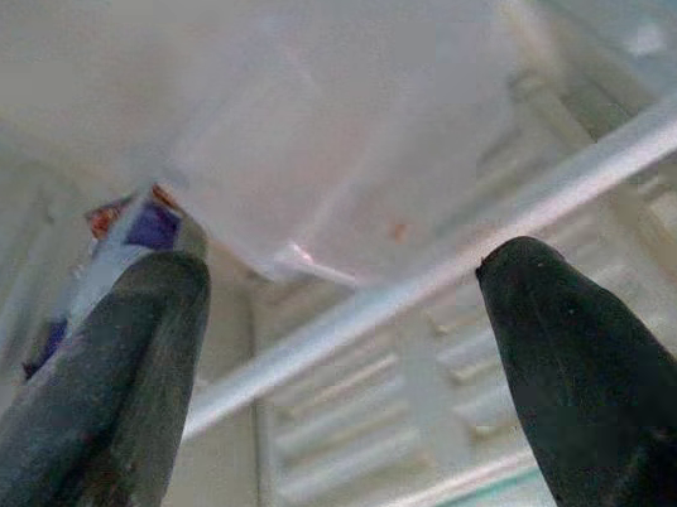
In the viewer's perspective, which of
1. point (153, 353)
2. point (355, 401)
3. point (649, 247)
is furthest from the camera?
point (355, 401)

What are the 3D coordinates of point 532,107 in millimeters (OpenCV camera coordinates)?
(128, -97, 339)

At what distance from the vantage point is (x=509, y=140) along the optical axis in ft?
1.110

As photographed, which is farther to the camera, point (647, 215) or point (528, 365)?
point (647, 215)

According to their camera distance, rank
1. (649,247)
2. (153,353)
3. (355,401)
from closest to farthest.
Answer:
(153,353) → (649,247) → (355,401)

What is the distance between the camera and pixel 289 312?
398 millimetres

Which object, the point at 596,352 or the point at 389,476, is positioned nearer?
the point at 596,352

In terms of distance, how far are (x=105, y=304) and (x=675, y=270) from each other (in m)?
0.258

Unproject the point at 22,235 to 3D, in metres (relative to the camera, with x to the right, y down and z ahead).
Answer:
(-0.234, -0.014, 0.362)

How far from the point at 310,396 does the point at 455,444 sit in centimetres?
11.4

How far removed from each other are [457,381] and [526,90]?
204 mm

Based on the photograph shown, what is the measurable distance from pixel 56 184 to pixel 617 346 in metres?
0.428

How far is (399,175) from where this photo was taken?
38.4cm

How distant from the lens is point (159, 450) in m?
0.070

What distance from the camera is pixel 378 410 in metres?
0.309

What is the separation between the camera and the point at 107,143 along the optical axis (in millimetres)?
380

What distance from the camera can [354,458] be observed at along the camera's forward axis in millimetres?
306

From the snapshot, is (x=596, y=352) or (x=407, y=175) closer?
(x=596, y=352)

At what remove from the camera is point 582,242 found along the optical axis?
27.3cm

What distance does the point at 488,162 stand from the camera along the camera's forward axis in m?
0.341

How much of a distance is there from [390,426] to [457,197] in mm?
154

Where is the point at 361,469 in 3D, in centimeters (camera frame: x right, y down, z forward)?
(1.3, 12.6, 29.9)
